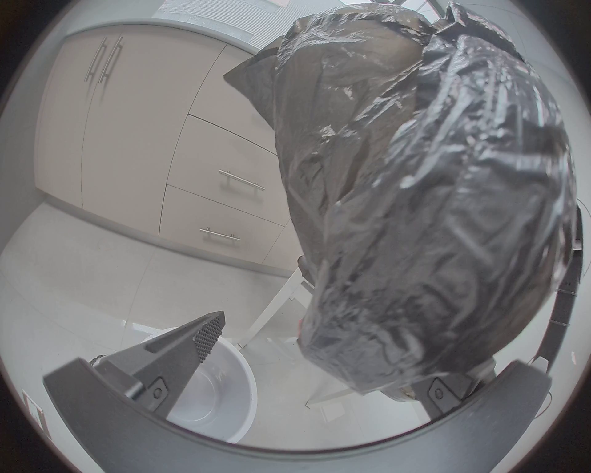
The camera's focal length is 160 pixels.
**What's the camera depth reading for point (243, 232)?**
about 60.0 cm

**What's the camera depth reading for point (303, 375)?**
about 49.6 cm

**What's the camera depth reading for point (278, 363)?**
about 49.7 cm

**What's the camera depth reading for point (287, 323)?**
about 67.4 cm

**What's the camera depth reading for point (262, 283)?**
about 78.5 cm

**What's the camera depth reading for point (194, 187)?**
about 44.3 cm

